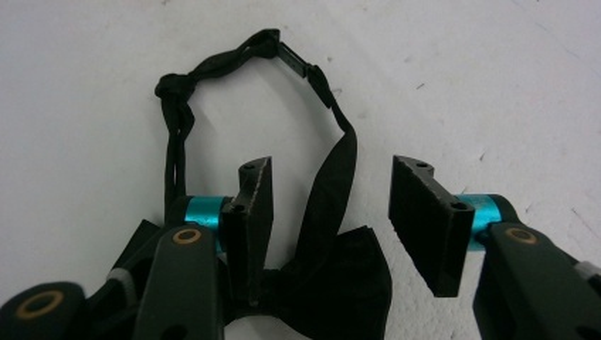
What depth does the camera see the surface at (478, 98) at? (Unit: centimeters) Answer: 14.6 cm
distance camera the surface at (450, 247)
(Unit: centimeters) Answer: 7.1 cm
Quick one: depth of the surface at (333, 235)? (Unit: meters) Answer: 0.115 m
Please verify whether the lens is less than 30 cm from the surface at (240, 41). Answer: Yes
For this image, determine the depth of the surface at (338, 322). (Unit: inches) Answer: 4.2 in
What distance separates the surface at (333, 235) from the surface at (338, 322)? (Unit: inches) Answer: 1.2 in
